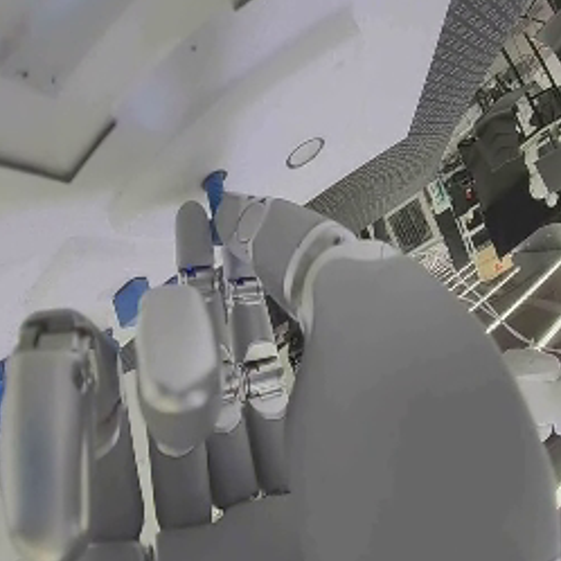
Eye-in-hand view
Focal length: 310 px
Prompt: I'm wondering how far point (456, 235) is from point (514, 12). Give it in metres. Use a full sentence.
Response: The 3D distance between point (514, 12) and point (456, 235) comes to 3.549m.

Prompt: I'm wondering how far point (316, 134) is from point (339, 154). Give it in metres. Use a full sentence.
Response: The 3D distance between point (339, 154) and point (316, 134) comes to 0.041m.

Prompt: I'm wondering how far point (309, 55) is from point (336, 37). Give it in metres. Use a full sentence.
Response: The 3D distance between point (336, 37) and point (309, 55) comes to 0.011m.

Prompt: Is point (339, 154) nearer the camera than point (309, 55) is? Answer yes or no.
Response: No.

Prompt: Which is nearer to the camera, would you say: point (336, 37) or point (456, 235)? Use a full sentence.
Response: In this photo, of point (336, 37) and point (456, 235), the one closer to the camera is point (336, 37).

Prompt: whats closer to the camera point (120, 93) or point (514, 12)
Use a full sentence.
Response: Measured from the camera, the closer of point (120, 93) and point (514, 12) is point (120, 93).

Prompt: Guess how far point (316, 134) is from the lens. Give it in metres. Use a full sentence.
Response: Measured from the camera, point (316, 134) is 0.140m away.

